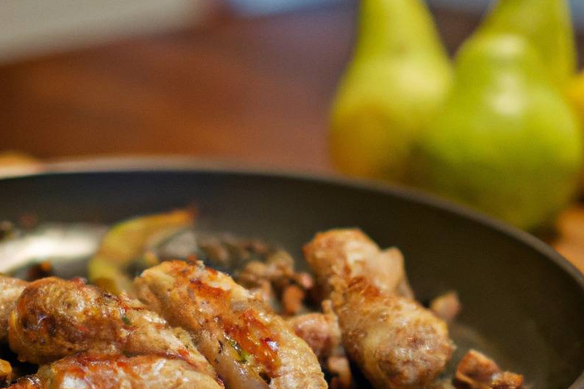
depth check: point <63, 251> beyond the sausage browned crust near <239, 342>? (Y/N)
Y

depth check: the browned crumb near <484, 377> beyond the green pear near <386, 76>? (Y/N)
N

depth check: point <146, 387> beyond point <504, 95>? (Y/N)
N

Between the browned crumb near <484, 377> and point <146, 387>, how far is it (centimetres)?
12.1 centimetres or so.

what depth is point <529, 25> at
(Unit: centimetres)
The camera is 65.1 centimetres from point <529, 25>.

